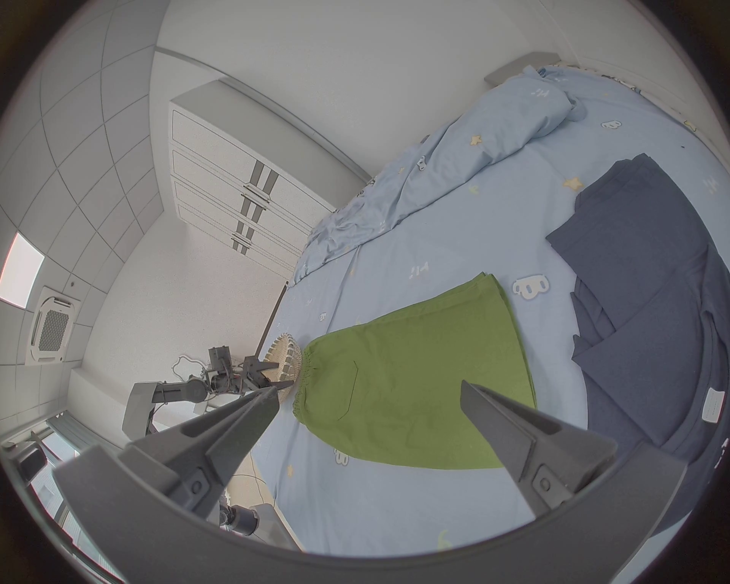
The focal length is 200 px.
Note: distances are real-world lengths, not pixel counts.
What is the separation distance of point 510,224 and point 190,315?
12.612 ft

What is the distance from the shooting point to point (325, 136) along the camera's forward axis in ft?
4.25

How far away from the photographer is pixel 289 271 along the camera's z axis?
2340mm

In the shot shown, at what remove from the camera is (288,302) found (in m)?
1.19

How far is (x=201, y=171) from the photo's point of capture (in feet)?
3.80

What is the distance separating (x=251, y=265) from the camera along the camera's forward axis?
2.93 metres

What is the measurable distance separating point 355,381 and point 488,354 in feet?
0.82

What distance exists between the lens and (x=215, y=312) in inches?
109.47

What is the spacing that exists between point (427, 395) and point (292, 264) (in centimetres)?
218.8

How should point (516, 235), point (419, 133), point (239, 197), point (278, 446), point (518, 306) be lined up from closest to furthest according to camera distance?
point (518, 306) → point (516, 235) → point (278, 446) → point (419, 133) → point (239, 197)

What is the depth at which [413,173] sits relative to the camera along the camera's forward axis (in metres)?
0.54

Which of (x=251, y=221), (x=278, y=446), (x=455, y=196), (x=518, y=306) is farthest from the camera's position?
(x=251, y=221)

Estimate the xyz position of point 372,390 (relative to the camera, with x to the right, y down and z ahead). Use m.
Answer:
(0.015, 0.173, 0.327)

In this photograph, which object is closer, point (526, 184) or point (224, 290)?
point (526, 184)

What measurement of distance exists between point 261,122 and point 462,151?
1.48 metres

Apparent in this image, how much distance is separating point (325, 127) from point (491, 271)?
164.0cm

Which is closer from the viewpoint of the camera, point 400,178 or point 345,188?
point 400,178

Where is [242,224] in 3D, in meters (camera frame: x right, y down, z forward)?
(-1.210, -0.677, 1.713)

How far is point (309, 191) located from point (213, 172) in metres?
0.85

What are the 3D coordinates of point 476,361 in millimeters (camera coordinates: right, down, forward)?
(145, 88, 226)

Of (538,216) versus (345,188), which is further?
(345,188)

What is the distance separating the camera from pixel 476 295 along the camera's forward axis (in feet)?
0.89

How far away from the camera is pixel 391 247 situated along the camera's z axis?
55.2 centimetres
